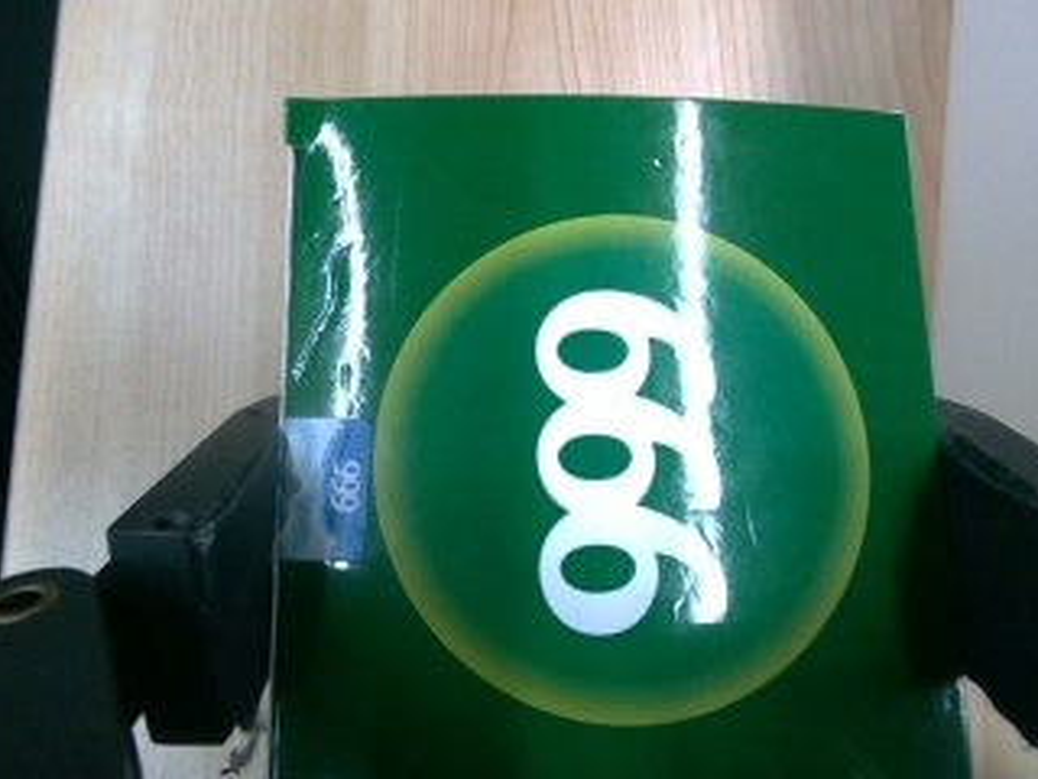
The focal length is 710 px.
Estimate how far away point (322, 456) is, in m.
0.08
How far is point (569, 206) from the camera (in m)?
0.09
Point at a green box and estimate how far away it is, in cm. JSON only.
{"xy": [614, 582], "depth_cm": 8.1}
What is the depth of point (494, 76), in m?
0.20
